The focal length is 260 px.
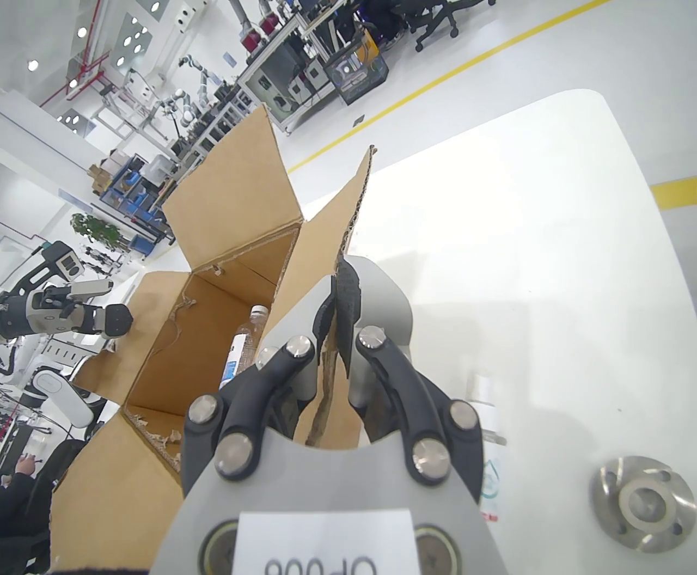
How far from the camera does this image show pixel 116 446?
25.9 centimetres

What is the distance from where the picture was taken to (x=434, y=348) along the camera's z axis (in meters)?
0.279

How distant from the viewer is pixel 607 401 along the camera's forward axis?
0.569 ft

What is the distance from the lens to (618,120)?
0.875m

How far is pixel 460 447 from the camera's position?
6.0cm

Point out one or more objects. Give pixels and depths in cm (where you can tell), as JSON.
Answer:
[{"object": "round metal disc", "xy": [635, 503]}, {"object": "brown cardboard box", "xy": [163, 354], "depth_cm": 36.3}]

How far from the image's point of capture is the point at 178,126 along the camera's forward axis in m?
4.788

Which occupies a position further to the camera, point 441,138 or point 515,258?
point 441,138

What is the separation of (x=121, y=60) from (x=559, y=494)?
8.152 meters

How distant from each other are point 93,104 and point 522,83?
7477mm

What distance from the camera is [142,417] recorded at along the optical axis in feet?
1.009

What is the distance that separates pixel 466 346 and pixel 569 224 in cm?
15.9

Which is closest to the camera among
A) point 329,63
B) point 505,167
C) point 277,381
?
point 277,381

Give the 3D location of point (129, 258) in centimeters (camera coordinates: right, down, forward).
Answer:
(-453.7, -39.2, 540.2)

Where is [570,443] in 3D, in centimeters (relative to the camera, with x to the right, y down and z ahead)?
(16.6, 12.1, 17.6)

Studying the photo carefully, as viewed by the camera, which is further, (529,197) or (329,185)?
(329,185)

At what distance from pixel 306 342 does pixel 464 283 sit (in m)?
0.259

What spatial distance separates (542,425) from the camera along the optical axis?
0.631ft
